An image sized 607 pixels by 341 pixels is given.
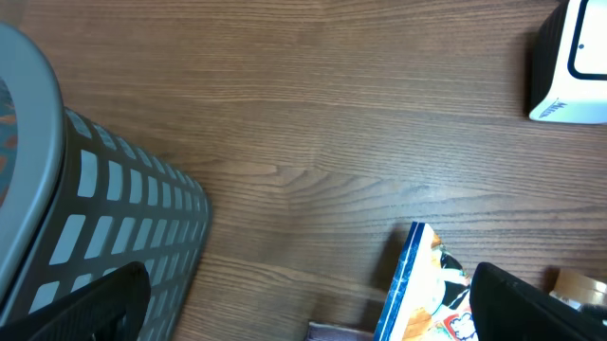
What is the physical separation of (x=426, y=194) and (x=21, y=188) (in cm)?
35.7

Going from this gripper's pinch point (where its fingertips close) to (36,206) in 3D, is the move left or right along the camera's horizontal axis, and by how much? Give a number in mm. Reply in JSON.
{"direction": "left", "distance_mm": 106}

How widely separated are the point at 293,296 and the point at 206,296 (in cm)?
11.1

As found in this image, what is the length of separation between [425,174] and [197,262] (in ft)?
0.986

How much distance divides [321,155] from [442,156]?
14.7 cm

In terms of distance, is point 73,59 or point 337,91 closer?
point 337,91

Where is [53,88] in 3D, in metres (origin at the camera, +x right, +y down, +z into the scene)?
(-0.108, -0.036, 0.131)

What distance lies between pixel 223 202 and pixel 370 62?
26.8 centimetres

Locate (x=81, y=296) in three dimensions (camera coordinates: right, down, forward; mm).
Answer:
(-50, 28, 68)

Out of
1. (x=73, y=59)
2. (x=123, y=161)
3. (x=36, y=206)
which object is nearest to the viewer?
(x=36, y=206)

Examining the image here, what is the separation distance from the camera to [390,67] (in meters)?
0.403

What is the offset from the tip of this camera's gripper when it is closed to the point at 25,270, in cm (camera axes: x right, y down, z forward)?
(-11.8, 0.9, 3.5)

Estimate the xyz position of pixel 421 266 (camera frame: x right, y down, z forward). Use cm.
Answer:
(10.8, 8.8, 28.3)

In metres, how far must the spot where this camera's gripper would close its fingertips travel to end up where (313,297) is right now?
0.293

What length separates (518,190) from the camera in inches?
13.88

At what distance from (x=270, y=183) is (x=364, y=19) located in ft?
0.849

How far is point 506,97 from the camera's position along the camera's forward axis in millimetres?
374

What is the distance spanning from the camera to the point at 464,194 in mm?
361

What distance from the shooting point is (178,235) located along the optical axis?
296 mm

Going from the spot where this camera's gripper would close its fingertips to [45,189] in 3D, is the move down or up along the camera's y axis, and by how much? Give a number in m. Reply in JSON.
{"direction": "up", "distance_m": 0.026}

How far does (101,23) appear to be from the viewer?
49.3 cm

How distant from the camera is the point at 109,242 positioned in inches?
7.78

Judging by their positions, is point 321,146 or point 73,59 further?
point 73,59

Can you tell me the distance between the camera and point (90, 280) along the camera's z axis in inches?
7.44

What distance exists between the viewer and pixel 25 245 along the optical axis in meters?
0.121

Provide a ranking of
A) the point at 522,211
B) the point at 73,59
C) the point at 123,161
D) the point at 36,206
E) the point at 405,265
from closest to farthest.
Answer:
the point at 36,206, the point at 123,161, the point at 405,265, the point at 522,211, the point at 73,59

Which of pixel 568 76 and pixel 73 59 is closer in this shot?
pixel 568 76
